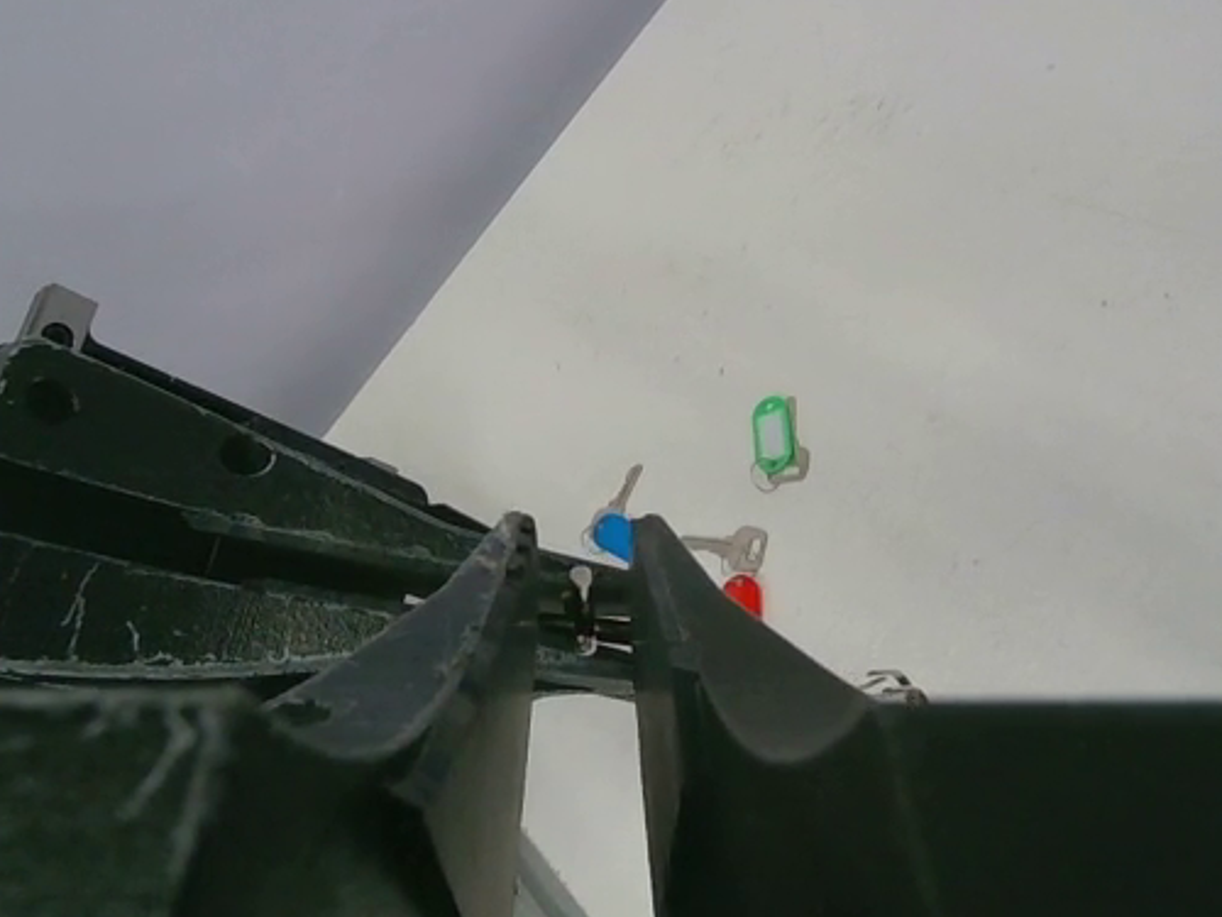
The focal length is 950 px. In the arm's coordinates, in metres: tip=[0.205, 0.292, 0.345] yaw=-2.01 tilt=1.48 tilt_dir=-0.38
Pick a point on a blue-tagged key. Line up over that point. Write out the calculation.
Blue-tagged key: at (607, 531)
Spot straight below the gripper: (1027, 841)
Gap right in the picture: about -0.193 m
Gap up in the picture: about 0.188 m
Picture right, in the arm's axes = (cos(yaw), sin(yaw)) = (cos(-2.01), sin(-2.01)) = (-0.425, -0.905)
Picture up, in the arm's axes = (-sin(yaw), cos(yaw)) = (0.905, -0.425)
Move = gap right * picture right + gap up * picture up = -0.193 * (-0.425, -0.905) + 0.188 * (0.905, -0.425) = (0.252, 0.095) m
Goal = tip + move = (0.205, 0.292) + (0.252, 0.095) = (0.457, 0.387) m
Distance to move = sqrt(0.252^2 + 0.095^2) = 0.269 m
Lined up before moving (within 0.02 m)? 0.269 >= 0.02, so no
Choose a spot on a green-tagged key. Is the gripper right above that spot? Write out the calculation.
Green-tagged key: at (780, 458)
Spot straight below the gripper: (1027, 841)
Gap right in the picture: about -0.082 m
Gap up in the picture: about 0.205 m
Picture right, in the arm's axes = (cos(yaw), sin(yaw)) = (cos(-2.01), sin(-2.01)) = (-0.425, -0.905)
Picture up, in the arm's axes = (-sin(yaw), cos(yaw)) = (0.905, -0.425)
Move = gap right * picture right + gap up * picture up = -0.082 * (-0.425, -0.905) + 0.205 * (0.905, -0.425) = (0.220, -0.013) m
Goal = tip + move = (0.205, 0.292) + (0.220, -0.013) = (0.425, 0.279) m
Distance to move = sqrt(0.220^2 + (-0.013)^2) = 0.220 m
Lined up (within 0.02 m)? 0.220 >= 0.02, so no
